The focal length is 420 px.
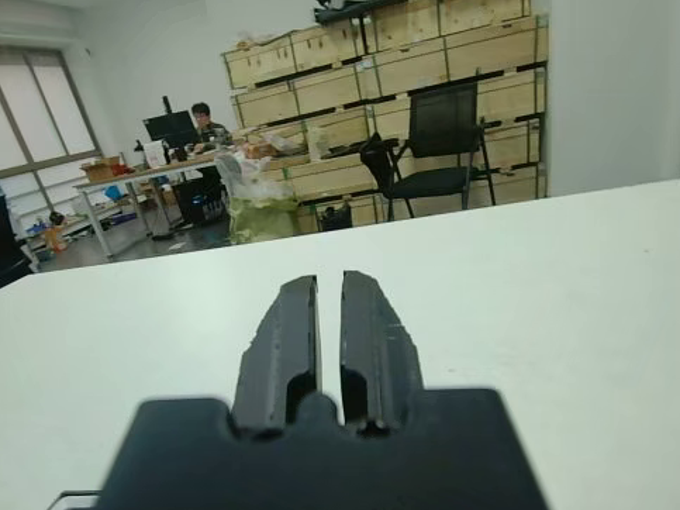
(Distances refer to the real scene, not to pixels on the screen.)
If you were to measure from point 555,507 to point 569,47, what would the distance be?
110.05 inches

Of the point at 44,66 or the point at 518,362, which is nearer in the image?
the point at 518,362

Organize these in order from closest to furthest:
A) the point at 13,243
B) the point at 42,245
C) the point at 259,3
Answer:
1. the point at 13,243
2. the point at 259,3
3. the point at 42,245

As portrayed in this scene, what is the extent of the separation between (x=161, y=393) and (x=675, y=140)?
9.685ft

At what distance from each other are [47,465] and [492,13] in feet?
10.00

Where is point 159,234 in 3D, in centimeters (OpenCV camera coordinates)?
(-170.6, -19.0, 395.8)

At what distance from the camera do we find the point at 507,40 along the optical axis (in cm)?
256.8

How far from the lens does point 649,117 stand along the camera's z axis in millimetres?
2396

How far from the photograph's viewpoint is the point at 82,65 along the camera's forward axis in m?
4.80

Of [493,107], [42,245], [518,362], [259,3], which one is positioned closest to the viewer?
[518,362]

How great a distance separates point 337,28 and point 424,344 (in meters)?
2.92

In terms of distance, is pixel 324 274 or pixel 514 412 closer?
pixel 514 412

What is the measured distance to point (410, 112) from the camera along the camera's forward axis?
8.408 feet

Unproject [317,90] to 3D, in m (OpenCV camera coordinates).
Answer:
(-0.156, -1.113, 2.991)

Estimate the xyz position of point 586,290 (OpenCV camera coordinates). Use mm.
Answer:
(216, 32, 371)

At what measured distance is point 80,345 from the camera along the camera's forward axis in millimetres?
468

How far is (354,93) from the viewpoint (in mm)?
2919

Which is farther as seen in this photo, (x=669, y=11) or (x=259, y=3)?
(x=259, y=3)

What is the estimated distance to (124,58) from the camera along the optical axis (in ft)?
15.05

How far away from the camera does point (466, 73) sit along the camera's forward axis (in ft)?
8.76

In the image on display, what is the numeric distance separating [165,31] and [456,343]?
16.212ft

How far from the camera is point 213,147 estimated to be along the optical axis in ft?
12.46

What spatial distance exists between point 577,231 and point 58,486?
21.75 inches
